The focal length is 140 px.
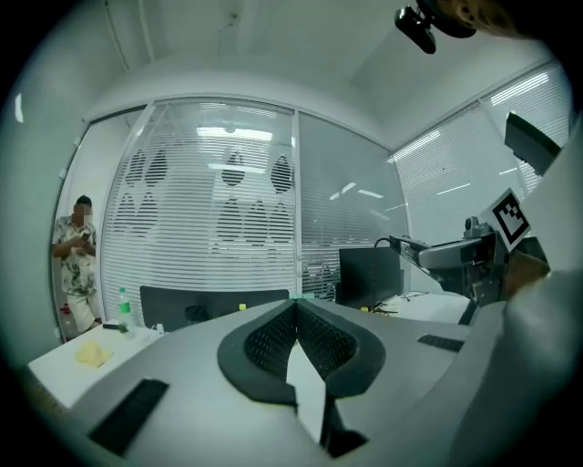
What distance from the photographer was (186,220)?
2.135 feet

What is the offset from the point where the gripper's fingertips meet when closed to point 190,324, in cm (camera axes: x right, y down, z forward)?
(-43.1, 32.5, 32.3)

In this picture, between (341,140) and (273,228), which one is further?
(341,140)

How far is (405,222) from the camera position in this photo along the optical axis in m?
1.239

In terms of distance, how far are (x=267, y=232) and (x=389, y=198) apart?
1228mm

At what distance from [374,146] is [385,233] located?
38.89 inches

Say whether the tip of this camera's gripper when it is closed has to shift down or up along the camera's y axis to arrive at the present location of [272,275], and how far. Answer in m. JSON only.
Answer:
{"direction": "down", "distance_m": 0.182}

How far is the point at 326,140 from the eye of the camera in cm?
101.3

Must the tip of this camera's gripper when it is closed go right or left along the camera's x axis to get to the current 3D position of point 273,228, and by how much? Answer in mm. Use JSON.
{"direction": "left", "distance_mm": 118}

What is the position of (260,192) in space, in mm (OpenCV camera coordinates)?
(-192, -248, 809)

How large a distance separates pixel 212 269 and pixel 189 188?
0.488m

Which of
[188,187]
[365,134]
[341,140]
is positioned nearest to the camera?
[188,187]

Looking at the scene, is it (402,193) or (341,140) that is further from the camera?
(402,193)

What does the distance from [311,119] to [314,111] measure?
10.6 centimetres

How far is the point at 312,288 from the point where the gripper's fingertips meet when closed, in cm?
76.4

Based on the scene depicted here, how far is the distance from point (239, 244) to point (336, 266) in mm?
631

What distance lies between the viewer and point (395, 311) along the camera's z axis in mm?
721

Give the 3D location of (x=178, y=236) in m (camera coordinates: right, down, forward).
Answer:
(-0.623, 0.018, 0.624)

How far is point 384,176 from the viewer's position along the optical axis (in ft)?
3.986

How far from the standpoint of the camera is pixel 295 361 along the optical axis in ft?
1.415

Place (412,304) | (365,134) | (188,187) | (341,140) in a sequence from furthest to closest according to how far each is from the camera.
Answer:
(365,134)
(341,140)
(412,304)
(188,187)

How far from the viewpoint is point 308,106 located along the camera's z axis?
1.012 meters

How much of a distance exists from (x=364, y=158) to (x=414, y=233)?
3.069 feet

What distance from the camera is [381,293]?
29.93 inches

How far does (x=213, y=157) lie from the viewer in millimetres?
735

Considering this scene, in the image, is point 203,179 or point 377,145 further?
point 377,145

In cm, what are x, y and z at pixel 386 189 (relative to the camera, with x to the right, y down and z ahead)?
(94.8, -44.5, 119.1)
